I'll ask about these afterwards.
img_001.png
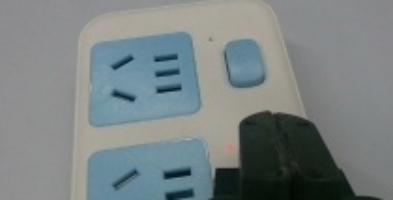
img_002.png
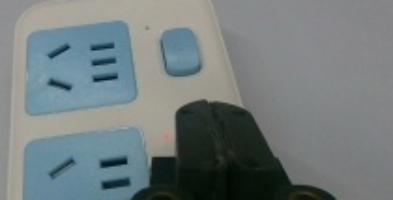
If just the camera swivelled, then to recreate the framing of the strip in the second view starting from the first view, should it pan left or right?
right
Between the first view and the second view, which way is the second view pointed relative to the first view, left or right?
right
